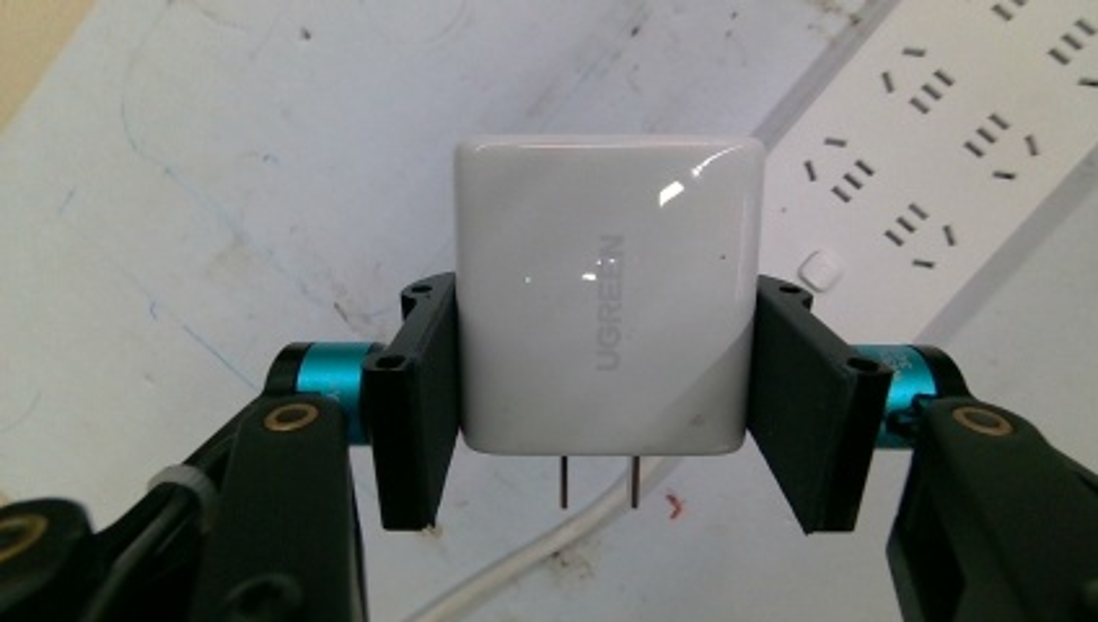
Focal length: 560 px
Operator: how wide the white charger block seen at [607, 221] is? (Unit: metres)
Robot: 0.048
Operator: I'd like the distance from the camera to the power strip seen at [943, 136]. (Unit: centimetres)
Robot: 20.4
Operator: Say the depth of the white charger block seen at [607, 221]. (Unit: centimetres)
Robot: 8.9
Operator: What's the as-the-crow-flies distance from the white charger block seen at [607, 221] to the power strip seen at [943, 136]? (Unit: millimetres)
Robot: 184
